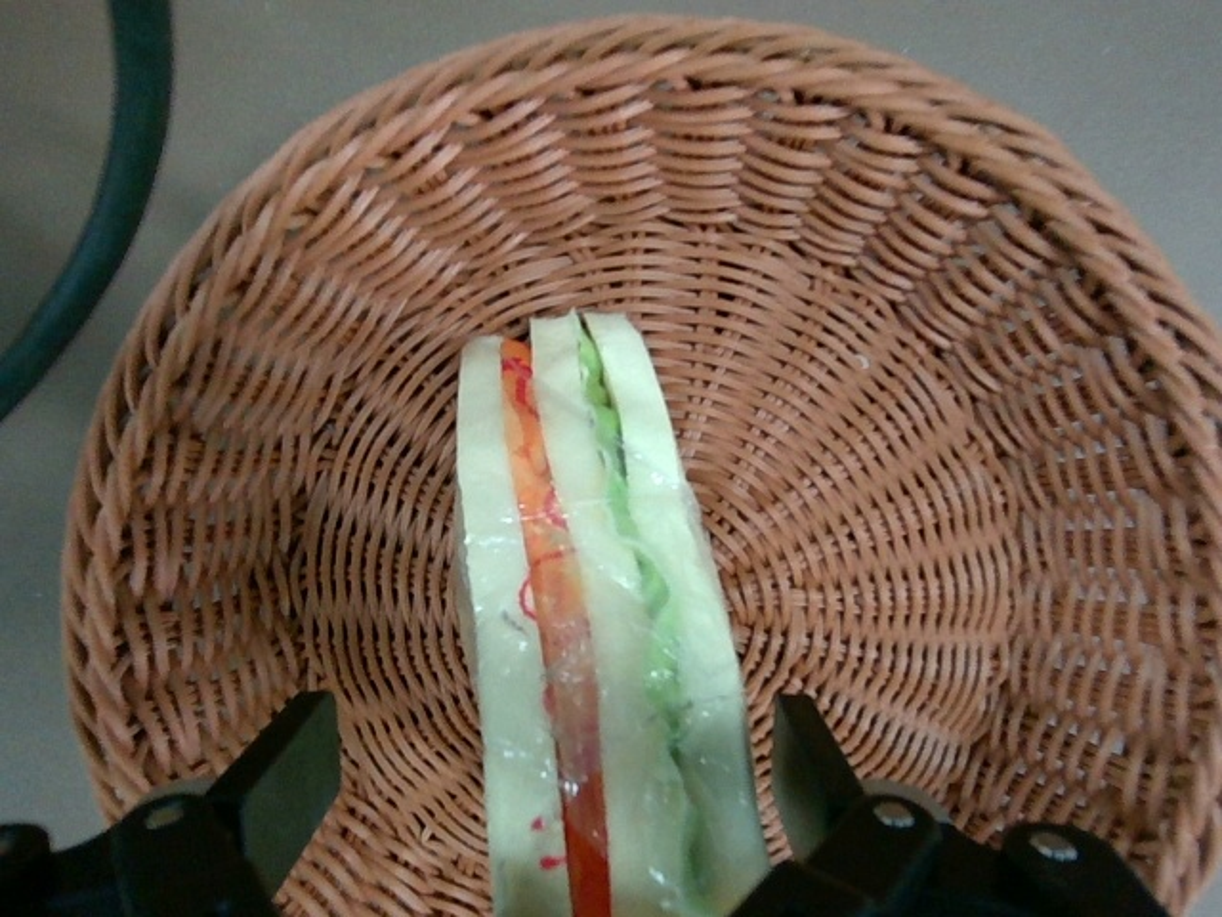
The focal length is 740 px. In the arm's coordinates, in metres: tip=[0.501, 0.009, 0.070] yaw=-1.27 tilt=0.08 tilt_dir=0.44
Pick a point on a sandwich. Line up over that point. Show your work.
Sandwich: at (583, 669)
Going straight down, the gripper lands at: (561, 705)
Offset right in the image: about 0.007 m
Offset up in the image: about 0.018 m
Image right, in the arm's axes = (cos(yaw), sin(yaw)) = (cos(-1.27), sin(-1.27)) = (0.296, -0.955)
Image up, in the arm's axes = (-sin(yaw), cos(yaw)) = (0.955, 0.296)
Move = offset right * image right + offset up * image up = 0.007 * (0.296, -0.955) + 0.018 * (0.955, 0.296) = (0.019, -0.001) m
Target = tip + move = (0.501, 0.009) + (0.019, -0.001) = (0.520, 0.008) m
Length of the move = sqrt(0.019^2 + (-0.001)^2) = 0.019 m
Lined up before the move (within 0.02 m)? 0.019 < 0.02, so yes
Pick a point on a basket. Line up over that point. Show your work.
Basket: at (917, 383)
Going straight down, the gripper lands at: (561, 705)
Offset right in the image: about 0.098 m
Offset up in the image: about 0.071 m
Image right, in the arm's axes = (cos(yaw), sin(yaw)) = (cos(-1.27), sin(-1.27)) = (0.296, -0.955)
Image up, in the arm's axes = (-sin(yaw), cos(yaw)) = (0.955, 0.296)
Move = offset right * image right + offset up * image up = 0.098 * (0.296, -0.955) + 0.071 * (0.955, 0.296) = (0.097, -0.073) m
Target = tip + move = (0.501, 0.009) + (0.097, -0.073) = (0.598, -0.064) m
Length of the move = sqrt(0.097^2 + (-0.073)^2) = 0.121 m
Lined up before the move (within 0.02 m)? 0.121 >= 0.02, so no
